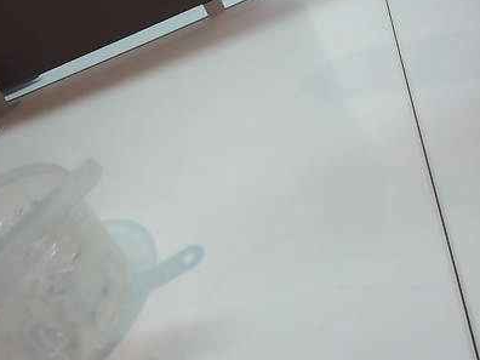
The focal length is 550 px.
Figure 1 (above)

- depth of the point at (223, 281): 31.6 cm
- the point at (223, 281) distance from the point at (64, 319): 8.9 cm
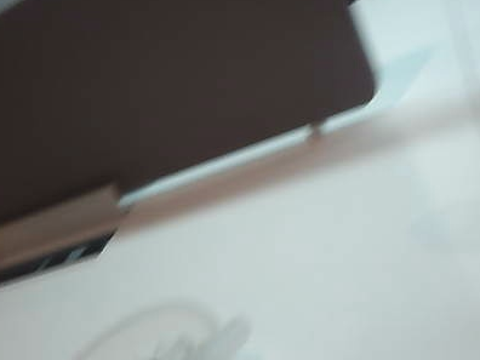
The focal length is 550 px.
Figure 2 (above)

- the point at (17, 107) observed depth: 84.0 cm
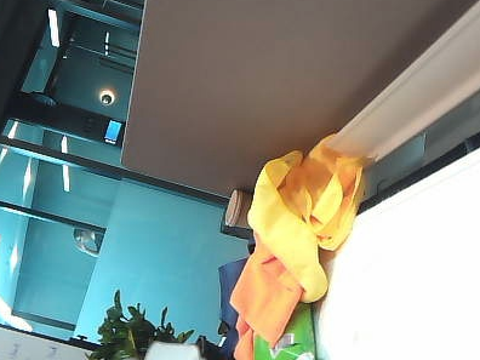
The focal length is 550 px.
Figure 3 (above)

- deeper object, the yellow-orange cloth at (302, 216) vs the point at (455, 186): the yellow-orange cloth at (302, 216)
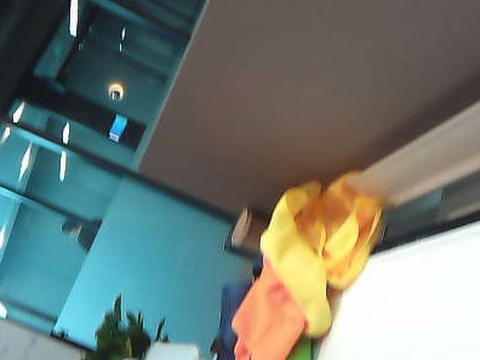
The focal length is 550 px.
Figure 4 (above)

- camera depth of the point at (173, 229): 313.1 cm
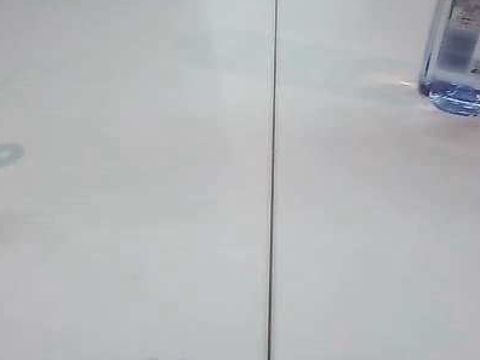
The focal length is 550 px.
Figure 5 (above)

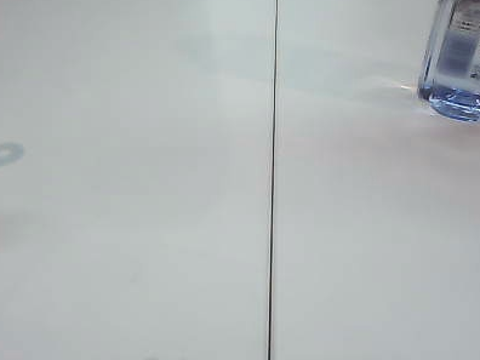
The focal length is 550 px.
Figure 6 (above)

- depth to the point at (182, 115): 36.0 cm
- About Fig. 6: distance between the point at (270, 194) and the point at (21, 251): 13.1 cm
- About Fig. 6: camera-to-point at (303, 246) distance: 27.3 cm
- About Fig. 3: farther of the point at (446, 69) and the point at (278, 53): the point at (278, 53)
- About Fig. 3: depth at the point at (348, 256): 74.3 cm
